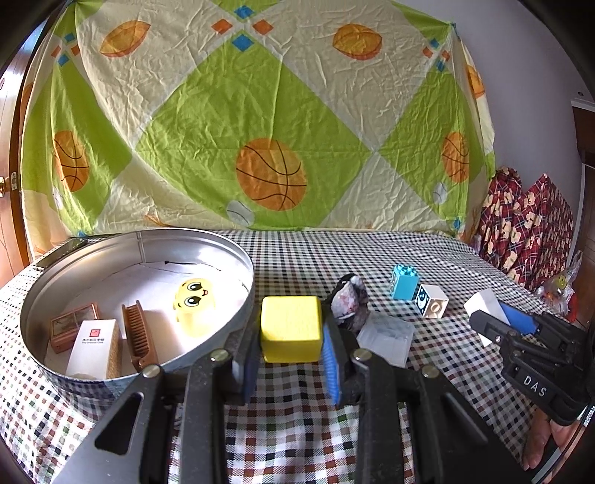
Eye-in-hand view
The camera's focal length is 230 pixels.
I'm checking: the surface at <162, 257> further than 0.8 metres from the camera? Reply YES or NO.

NO.

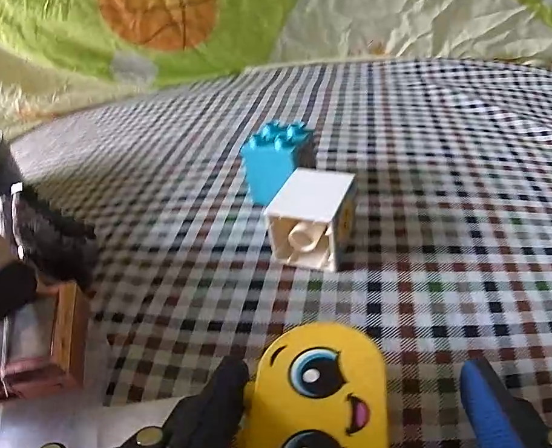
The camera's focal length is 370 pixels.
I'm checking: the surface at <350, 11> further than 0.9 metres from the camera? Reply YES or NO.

NO.

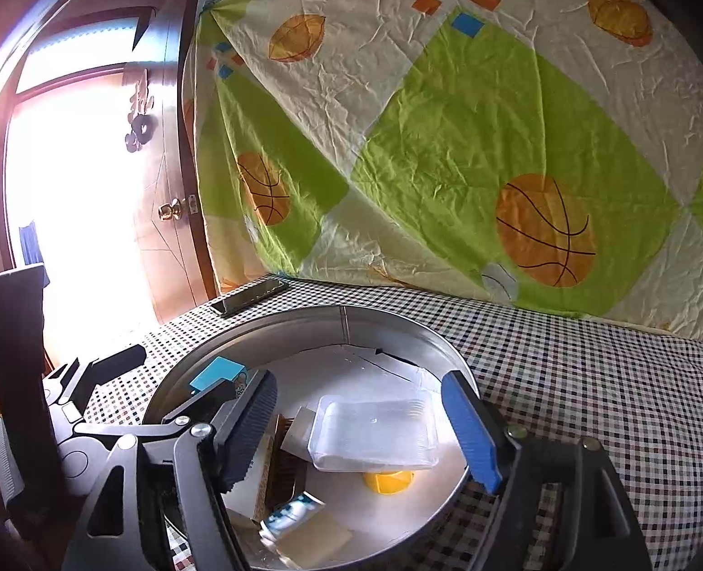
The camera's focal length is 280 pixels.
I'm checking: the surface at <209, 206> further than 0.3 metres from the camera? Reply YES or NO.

YES.

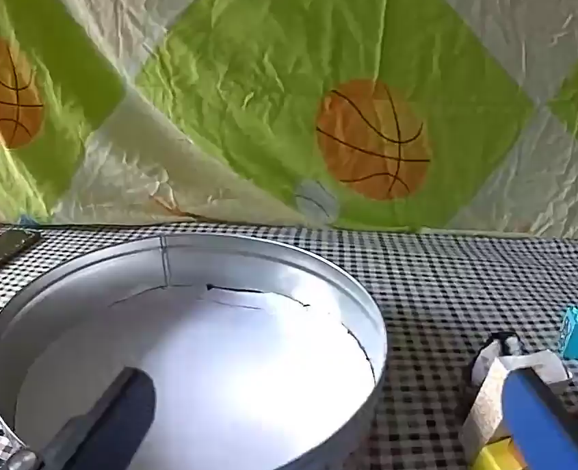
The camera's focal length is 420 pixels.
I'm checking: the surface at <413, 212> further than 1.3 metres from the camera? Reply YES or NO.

NO.

